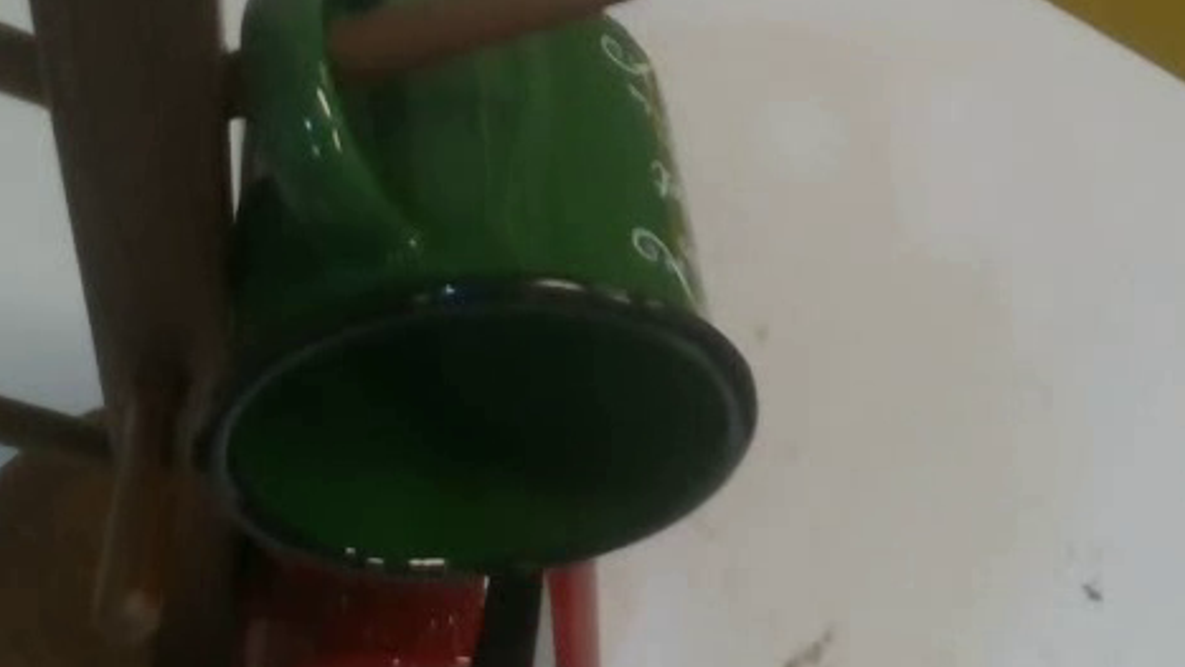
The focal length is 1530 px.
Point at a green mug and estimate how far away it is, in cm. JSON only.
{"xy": [485, 384], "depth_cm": 29.6}
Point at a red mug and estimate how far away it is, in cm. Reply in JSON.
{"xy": [343, 647], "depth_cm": 32.2}
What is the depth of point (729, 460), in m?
0.26
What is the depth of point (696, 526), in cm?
49.7
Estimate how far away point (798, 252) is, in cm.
55.6
